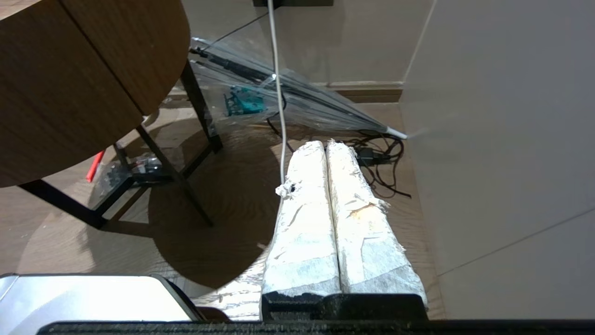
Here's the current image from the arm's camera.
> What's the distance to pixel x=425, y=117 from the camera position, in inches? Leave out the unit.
27.9
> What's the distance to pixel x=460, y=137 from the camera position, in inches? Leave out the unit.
21.7
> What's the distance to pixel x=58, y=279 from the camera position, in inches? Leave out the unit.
17.4
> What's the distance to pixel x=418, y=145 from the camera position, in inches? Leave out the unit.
29.9
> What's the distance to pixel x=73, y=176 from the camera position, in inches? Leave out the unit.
31.7
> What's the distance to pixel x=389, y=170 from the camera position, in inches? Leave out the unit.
31.4
